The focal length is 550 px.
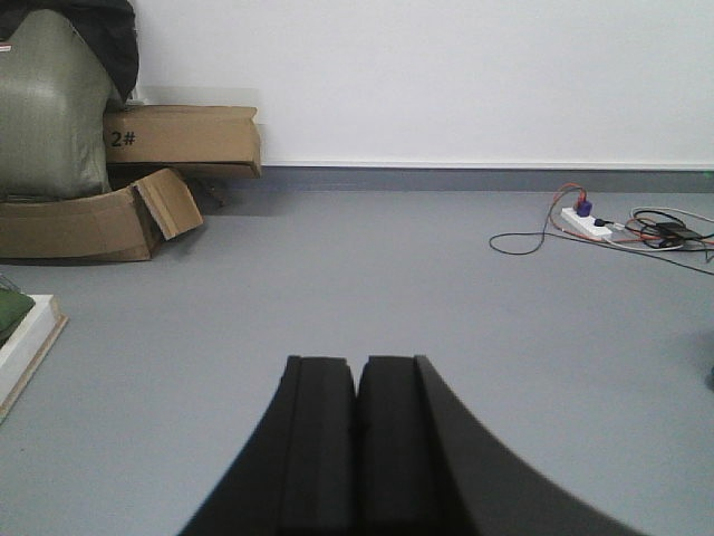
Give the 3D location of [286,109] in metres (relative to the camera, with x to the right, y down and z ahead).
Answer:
(-0.277, -0.538, 2.157)

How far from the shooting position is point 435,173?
2299 mm

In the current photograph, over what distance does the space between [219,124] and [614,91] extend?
1.481 m

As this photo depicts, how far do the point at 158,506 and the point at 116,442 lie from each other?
0.665 feet

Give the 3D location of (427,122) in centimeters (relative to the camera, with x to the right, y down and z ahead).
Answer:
(27.7, -49.8, 218.9)

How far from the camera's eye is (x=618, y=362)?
1.464 metres

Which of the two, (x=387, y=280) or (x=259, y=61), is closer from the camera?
(x=387, y=280)

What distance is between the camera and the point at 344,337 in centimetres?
152.3

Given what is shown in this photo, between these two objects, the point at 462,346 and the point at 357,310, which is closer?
the point at 462,346

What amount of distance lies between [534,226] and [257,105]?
45.53 inches

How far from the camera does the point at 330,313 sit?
1.614 m

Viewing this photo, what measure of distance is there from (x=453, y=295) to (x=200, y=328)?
0.754 m

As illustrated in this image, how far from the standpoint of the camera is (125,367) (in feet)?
4.625

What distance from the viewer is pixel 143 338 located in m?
1.503

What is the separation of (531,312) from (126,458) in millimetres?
1132

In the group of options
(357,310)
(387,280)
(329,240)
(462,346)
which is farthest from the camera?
(329,240)

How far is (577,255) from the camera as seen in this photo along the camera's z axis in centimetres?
192.3

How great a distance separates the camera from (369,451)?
0.324 feet

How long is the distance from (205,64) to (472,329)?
1.363 m

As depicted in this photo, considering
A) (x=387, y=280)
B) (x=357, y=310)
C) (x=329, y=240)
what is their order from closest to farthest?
(x=357, y=310)
(x=387, y=280)
(x=329, y=240)

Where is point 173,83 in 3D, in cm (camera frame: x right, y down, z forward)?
(-69.2, -62.2, 209.5)

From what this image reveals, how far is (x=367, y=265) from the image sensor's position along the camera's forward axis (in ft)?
6.034

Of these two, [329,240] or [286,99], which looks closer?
[329,240]
